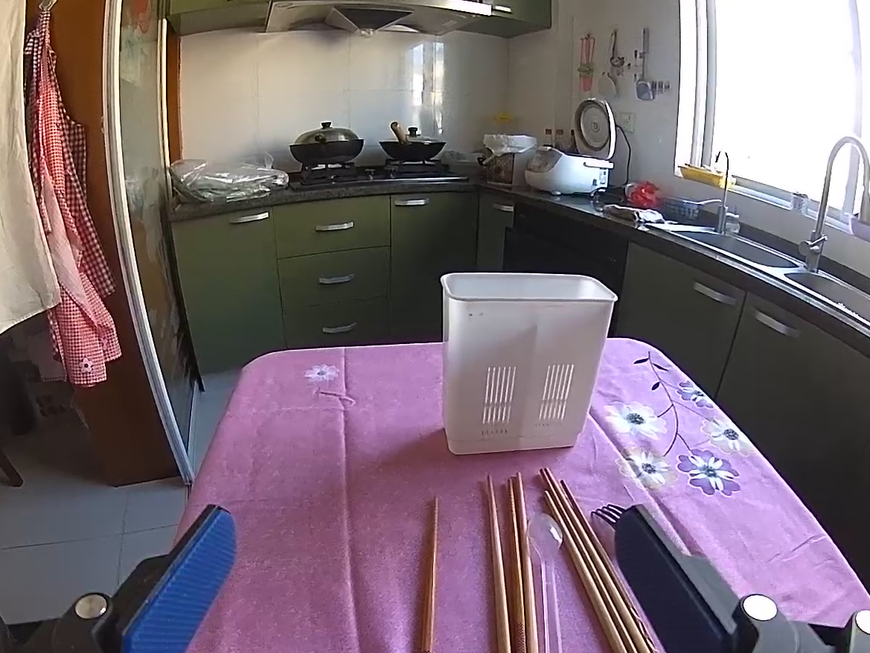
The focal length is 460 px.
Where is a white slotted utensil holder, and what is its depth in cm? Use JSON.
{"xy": [527, 363], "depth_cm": 37.9}
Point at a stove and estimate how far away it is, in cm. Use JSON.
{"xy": [369, 172], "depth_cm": 186.1}
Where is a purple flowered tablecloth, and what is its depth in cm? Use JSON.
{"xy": [339, 462], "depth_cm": 41.8}
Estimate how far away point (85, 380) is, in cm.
94.4
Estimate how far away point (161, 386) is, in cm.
117.8
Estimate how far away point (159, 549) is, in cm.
111.2
